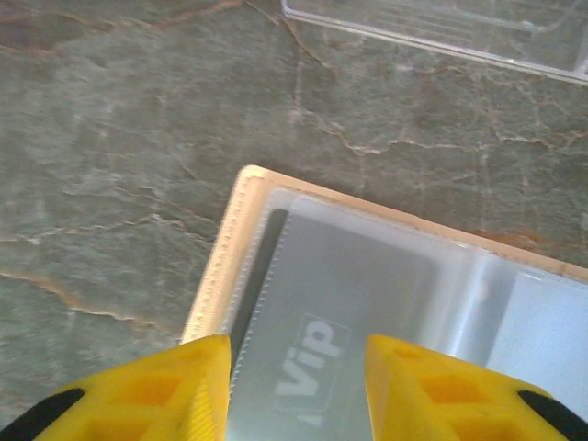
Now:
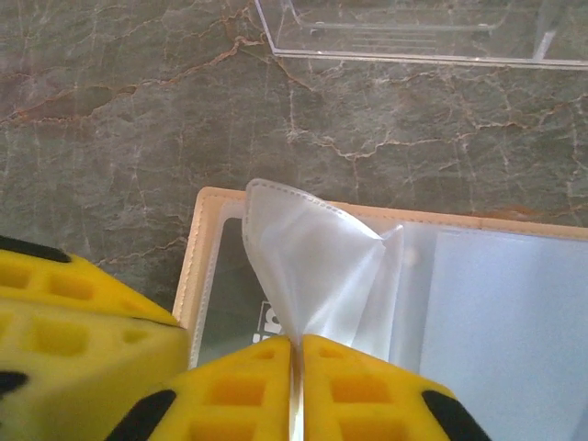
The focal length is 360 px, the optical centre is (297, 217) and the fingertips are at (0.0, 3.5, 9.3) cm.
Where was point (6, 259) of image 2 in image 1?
out of view
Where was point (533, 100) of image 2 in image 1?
[564, 118]
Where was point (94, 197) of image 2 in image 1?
[51, 153]
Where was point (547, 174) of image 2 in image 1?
[565, 201]
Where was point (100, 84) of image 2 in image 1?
[68, 13]
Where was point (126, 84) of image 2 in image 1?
[100, 19]
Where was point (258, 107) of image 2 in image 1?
[259, 75]
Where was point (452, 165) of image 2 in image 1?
[468, 177]
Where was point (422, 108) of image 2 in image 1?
[444, 108]
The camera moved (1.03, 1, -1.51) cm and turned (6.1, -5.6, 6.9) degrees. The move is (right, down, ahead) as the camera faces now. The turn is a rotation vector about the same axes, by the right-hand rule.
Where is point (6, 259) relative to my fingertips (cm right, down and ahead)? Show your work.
Same point in image 1: out of view, so can't triangulate
Estimated depth ≈ 8.1 cm
Right of the camera = (x - centre x) × depth / focal length = (6 - 297) × 8.1 / 360 = -6.5 cm
Down from the camera = (y - centre y) × depth / focal length = (259 - 217) × 8.1 / 360 = 0.9 cm
From the fingertips = (right, down, depth) - fingertips = (-6.5, 0.9, 8.1) - (0.0, 3.5, 9.3) = (-6.5, -2.6, -1.2) cm
Would closing now pinch that exact spot? no
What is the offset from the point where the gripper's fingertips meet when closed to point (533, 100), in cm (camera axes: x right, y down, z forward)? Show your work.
Same point in image 1: (564, 118)
Lens distortion: small
Corrected for the turn = (564, 118) rotated by (-6.1, 5.6, -6.9) degrees = (601, 117)
Shift in x = 601 - 533 = 68 px
Pixels from centre = 601 - 297 = 304 px
Depth = (focal length × move right - pixels from centre × move ahead) / shift = (360 × 1.03 - 304 × (-1.51)) / 68 = (370.8 - (-459.04)) / 68 = 829.84 / 68 = 12.2 cm
Right of the camera = (x - centre x) × depth / focal length = (533 - 297) × 12.2 / 360 = 8.0 cm
Down from the camera = (y - centre y) × depth / focal length = (100 - 217) × 12.2 / 360 = -4.0 cm
From the fingertips = (right, down, depth) - fingertips = (8.0, -4.0, 12.2) - (0.0, 3.5, 9.3) = (8.0, -7.5, 2.9) cm
Would closing now pinch that exact spot? no
